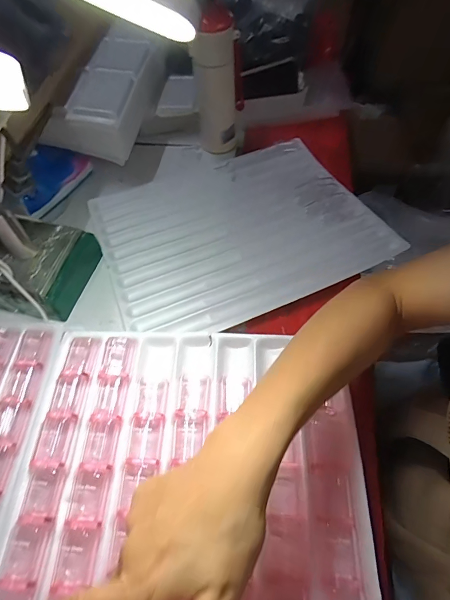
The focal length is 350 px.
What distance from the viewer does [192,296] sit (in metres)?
0.47

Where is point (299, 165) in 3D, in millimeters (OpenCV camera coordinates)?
(127, -231, 605)

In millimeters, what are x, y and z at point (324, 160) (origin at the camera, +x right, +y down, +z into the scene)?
(193, -271, 682)

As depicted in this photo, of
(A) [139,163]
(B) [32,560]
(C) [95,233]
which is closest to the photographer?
(B) [32,560]

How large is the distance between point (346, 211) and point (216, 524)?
468mm

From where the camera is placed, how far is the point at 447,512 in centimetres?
31.1

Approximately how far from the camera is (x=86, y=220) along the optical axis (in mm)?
552

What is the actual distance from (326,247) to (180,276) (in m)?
0.21

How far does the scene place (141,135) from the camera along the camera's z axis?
2.217 ft

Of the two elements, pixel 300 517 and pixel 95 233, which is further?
pixel 95 233

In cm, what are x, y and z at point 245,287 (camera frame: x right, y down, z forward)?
(2.8, -1.7, 47.6)

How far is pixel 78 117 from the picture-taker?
528mm

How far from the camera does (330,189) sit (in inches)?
21.96

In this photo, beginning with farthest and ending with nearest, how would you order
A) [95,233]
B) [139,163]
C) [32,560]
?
[139,163]
[95,233]
[32,560]

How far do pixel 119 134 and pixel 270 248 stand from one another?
0.946 ft

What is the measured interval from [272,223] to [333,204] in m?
0.10

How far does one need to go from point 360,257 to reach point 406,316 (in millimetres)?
205

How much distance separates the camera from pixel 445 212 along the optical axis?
3.151ft

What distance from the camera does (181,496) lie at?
0.672ft

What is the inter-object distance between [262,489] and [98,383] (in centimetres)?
22.2

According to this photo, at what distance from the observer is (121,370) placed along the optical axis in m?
0.37

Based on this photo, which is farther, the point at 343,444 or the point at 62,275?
the point at 62,275

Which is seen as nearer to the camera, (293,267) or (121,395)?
(121,395)
